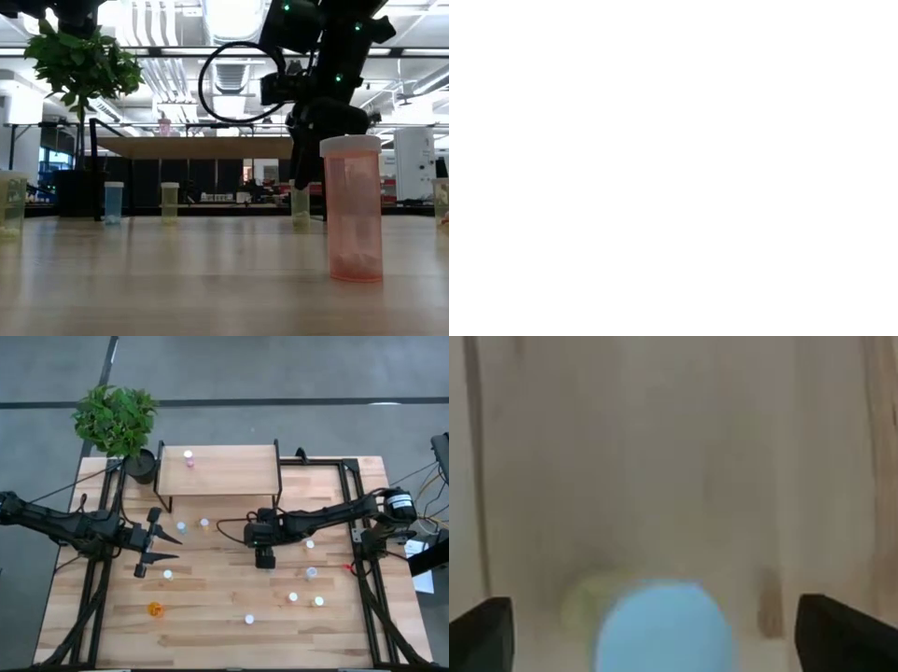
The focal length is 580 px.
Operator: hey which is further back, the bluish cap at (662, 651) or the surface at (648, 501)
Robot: The surface at (648, 501)
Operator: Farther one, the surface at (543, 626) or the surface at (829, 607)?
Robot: The surface at (543, 626)
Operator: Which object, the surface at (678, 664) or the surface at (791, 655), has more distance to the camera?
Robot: The surface at (791, 655)
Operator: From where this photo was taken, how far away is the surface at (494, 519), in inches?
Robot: 6.0in
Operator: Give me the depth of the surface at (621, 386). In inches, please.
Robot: 6.5in
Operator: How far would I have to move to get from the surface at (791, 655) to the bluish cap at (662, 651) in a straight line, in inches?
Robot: 3.4in
